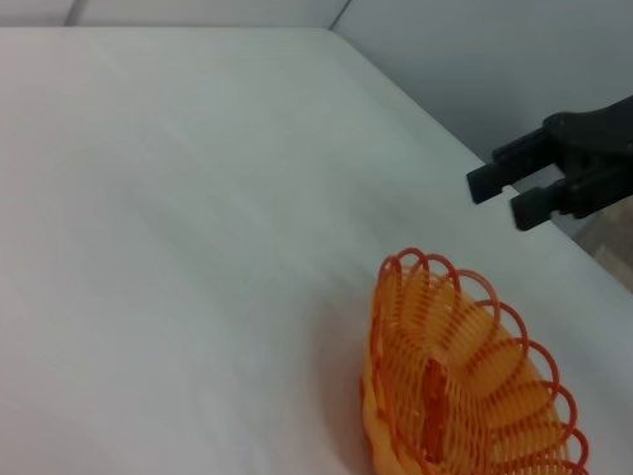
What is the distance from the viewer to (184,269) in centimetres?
38.7

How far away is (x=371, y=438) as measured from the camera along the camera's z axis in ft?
1.171

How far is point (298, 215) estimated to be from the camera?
495 mm

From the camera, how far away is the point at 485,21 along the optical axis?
2.529ft

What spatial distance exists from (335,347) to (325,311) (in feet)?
0.088

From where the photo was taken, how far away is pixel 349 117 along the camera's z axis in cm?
67.4

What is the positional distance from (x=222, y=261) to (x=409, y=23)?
0.478 metres

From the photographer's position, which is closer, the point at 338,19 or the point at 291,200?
the point at 291,200

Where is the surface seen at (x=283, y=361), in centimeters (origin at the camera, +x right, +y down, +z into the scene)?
(-1.6, 6.1, 38.0)

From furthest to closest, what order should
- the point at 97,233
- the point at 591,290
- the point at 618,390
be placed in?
1. the point at 591,290
2. the point at 618,390
3. the point at 97,233

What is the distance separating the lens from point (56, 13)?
1.615 ft

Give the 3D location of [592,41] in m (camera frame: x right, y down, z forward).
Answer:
(0.258, -0.183, 0.736)

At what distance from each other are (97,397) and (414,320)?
0.683 ft

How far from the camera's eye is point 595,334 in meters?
0.633

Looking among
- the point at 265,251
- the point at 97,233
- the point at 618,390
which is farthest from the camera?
the point at 618,390

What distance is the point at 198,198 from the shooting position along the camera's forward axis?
44.3 centimetres

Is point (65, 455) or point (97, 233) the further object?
point (97, 233)

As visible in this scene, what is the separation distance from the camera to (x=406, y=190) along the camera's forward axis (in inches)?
24.70

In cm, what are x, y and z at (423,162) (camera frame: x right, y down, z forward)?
(9.6, -6.7, 69.6)

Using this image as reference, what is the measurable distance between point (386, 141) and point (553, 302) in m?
0.195

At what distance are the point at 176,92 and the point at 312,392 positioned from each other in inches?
9.64

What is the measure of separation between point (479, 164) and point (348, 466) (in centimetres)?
49.1

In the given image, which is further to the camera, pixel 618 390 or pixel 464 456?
pixel 618 390
